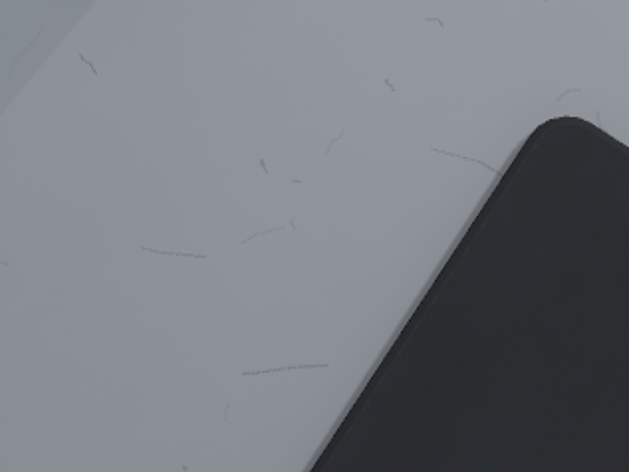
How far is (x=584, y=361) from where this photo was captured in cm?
21.4

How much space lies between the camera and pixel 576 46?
0.704 feet

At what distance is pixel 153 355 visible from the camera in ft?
0.78

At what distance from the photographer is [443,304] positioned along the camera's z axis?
0.22 metres

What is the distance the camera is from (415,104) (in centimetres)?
22.1

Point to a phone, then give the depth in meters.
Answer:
(528,401), 0.217 meters

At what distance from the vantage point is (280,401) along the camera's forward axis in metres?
0.23

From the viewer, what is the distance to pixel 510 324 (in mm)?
215
